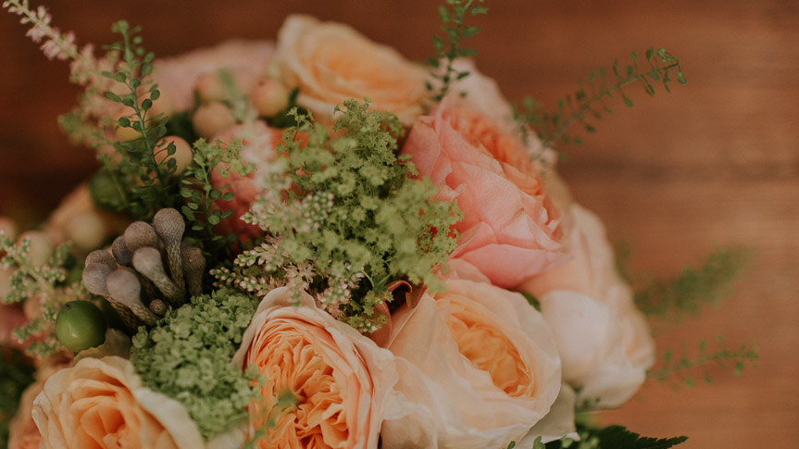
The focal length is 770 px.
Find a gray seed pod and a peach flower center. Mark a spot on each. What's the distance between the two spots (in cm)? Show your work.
Gray seed pod: at (171, 241), depth: about 27.1 cm
Peach flower center: at (306, 415), depth: about 26.7 cm
Offset in the image plane: about 7.7 cm
Depth offset = 27.1 - 26.7 = 0.4 cm
Straight-line distance = sqrt(offset in the image plane^2 + depth offset^2) = sqrt(7.7^2 + 0.4^2) = 7.7 cm
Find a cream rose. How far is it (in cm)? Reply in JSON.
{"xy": [312, 411], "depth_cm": 26.6}
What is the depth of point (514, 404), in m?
0.26
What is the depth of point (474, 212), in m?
0.28
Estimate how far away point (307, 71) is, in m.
0.34
